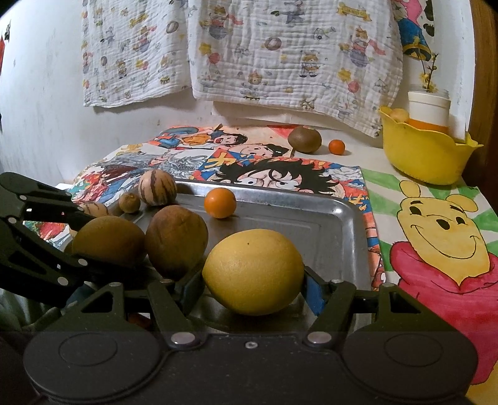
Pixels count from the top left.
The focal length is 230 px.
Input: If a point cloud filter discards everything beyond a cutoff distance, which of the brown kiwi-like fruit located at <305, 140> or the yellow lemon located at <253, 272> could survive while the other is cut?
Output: the yellow lemon
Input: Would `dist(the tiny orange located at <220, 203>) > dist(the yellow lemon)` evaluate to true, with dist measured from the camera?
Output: yes
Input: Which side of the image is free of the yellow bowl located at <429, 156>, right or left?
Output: left
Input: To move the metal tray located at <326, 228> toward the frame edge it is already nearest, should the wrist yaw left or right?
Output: left
